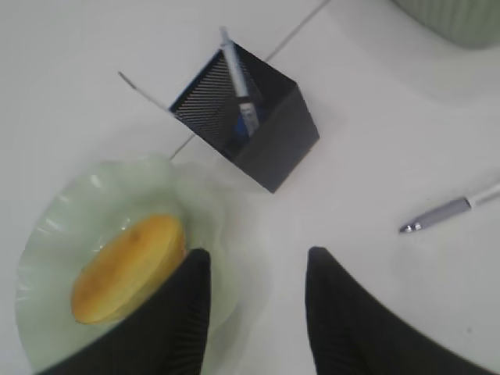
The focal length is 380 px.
need to line up on the white-and-blue pen near (238,94), how much each way
Answer in mm.
To center the white-and-blue pen near (238,94) on the tool axis, the gripper moves 12 millimetres left and 24 millimetres up.
Please estimate how far the plate near (47,258) lies ahead of the gripper tips along its pointing axis. Answer in mm.
Ignoring sideways offset, the plate near (47,258) is ahead of the fingertips along the gripper's axis by 209 millimetres.
what sideways move puts the gripper in line with the ruler near (145,91)? Answer in mm.
The lateral move that lines the hand up with the ruler near (145,91) is 123 millimetres left.
Tell me the sideways offset of the plate near (47,258) relative to the end effector. Answer in mm.
Seen from the wrist camera, the plate near (47,258) is offset from the fingertips by 194 millimetres left.
How far ahead of your fingertips is the ruler near (145,91), counting only the way the gripper faces? Answer in mm.
Counting only the direction the gripper points, the ruler near (145,91) is ahead of the jaw tips by 339 millimetres.
What advance is still needed to bring the fingertips level with the white-and-blue pen near (238,94)? Answer in mm.
The approach-axis offset between the TCP and the white-and-blue pen near (238,94) is 201 millimetres.
